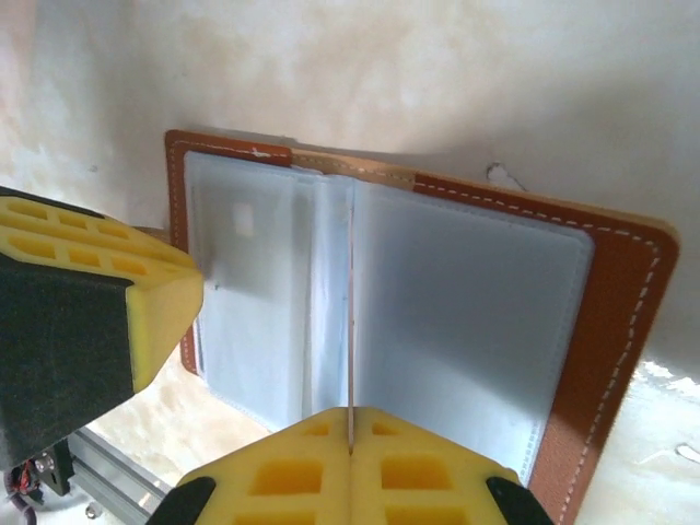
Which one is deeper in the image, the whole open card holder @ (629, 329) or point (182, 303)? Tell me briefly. Farther: point (182, 303)
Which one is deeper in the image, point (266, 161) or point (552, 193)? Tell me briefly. Farther: point (266, 161)
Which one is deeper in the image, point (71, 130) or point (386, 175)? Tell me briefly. Farther: point (71, 130)
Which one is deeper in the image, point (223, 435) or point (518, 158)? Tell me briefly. Farther: point (223, 435)
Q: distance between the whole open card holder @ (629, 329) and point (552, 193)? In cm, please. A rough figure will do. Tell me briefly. Approximately 4 centimetres.
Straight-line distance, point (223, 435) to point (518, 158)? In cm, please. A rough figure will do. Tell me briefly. Somewhere around 18 centimetres.
